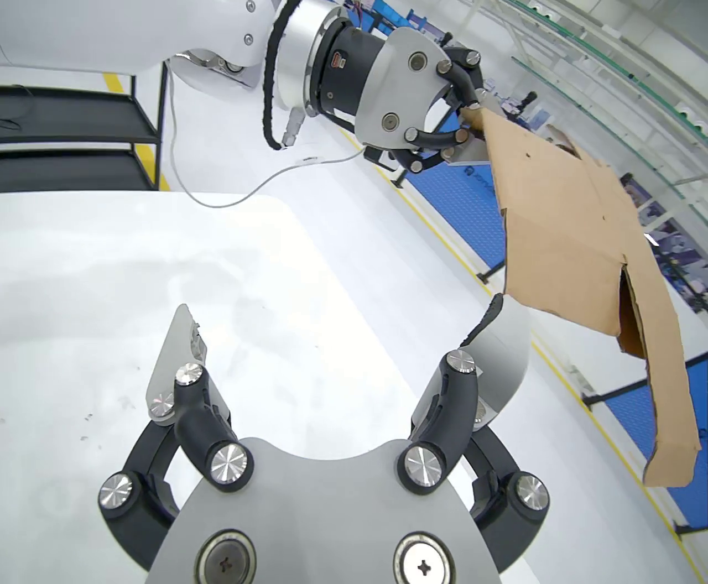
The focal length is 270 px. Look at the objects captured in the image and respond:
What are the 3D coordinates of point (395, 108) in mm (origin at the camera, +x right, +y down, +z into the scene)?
(44, -126, 179)

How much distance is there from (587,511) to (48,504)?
2.492 m

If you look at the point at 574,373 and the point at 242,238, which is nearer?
the point at 242,238

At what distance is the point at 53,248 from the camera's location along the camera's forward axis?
0.350 metres

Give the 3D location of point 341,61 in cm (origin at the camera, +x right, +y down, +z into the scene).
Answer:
(0.6, -15.3, 17.1)

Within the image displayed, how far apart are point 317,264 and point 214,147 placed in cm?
172.5

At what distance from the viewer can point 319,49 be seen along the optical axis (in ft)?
0.550

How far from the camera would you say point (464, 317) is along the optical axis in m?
1.958

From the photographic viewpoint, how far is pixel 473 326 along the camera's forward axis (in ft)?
6.373

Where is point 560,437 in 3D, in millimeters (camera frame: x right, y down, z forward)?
(1580, 1034, 1690)

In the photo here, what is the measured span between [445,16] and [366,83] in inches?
211.07

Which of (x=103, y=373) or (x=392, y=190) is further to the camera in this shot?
(x=392, y=190)

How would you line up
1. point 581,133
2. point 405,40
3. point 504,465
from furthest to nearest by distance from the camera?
point 581,133
point 405,40
point 504,465

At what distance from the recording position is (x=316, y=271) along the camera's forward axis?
21.67 inches

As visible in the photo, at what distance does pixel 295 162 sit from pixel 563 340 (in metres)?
2.798

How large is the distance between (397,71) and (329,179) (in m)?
2.193

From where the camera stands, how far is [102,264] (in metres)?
0.369

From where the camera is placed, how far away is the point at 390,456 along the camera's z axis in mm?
61

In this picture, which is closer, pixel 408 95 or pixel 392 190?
pixel 408 95

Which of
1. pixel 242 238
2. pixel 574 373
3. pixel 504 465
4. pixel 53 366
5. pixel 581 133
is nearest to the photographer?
pixel 504 465

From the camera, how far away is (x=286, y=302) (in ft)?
1.553

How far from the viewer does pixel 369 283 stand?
66.33 inches

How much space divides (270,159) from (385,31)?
6.848ft
